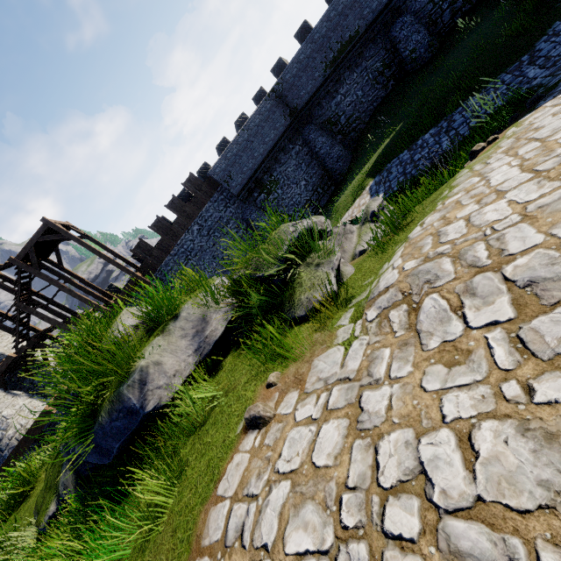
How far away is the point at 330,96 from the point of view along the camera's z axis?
69.9 ft

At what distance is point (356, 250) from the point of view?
19.1ft

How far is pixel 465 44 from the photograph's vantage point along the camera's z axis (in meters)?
14.9

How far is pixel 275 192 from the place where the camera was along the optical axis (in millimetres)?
22922

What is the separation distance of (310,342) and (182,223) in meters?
19.6

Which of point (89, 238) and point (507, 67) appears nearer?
point (507, 67)

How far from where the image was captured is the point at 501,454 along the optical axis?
45.3 inches

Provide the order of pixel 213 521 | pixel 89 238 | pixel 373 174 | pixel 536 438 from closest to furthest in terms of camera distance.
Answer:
1. pixel 536 438
2. pixel 213 521
3. pixel 373 174
4. pixel 89 238

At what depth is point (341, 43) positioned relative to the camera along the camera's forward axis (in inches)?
744

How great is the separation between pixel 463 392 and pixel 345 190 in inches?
707

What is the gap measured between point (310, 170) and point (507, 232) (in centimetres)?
2340

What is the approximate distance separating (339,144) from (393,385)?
24478 millimetres

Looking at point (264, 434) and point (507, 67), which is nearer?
point (264, 434)

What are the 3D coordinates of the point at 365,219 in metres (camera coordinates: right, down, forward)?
(1.95, -1.40, 6.45)

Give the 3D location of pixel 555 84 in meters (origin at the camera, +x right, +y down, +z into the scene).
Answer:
(6.30, -4.49, 6.43)

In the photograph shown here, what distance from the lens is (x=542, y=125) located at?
12.4 feet

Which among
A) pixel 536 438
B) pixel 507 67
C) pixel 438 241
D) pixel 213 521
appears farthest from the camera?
pixel 507 67

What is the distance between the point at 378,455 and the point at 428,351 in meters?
0.77

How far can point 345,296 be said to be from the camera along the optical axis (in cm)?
379

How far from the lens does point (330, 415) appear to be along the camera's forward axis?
209 centimetres

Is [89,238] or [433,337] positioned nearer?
[433,337]

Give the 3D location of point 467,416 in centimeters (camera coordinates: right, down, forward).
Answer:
(91, 66, 137)

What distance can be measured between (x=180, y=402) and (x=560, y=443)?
11.3ft
